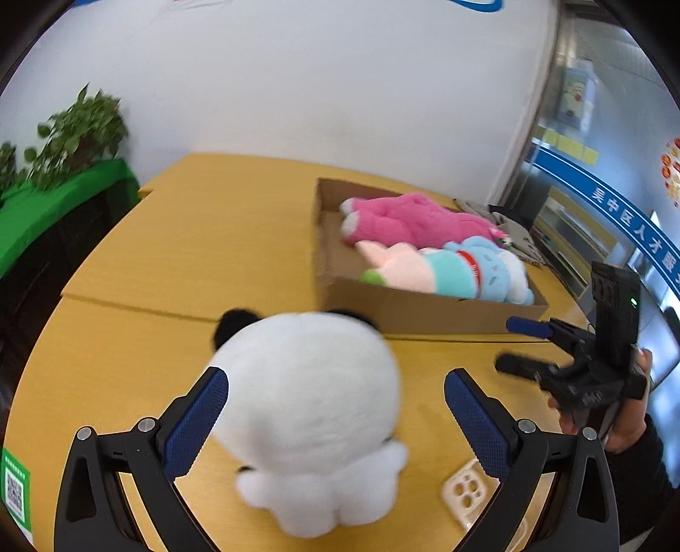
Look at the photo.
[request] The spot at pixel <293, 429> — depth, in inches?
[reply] Depth: 5.6 inches.
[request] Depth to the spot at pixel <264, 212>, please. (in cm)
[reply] 53.8 centimeters from the camera.
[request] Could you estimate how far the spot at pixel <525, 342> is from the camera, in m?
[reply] Close to 0.421 meters.
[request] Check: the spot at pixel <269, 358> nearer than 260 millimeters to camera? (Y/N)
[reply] Y
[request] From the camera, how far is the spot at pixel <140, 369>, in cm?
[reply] The camera is 22.7 centimeters from the spot at pixel <140, 369>.
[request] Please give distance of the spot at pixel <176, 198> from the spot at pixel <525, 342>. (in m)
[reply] Around 0.844 meters, point to point.
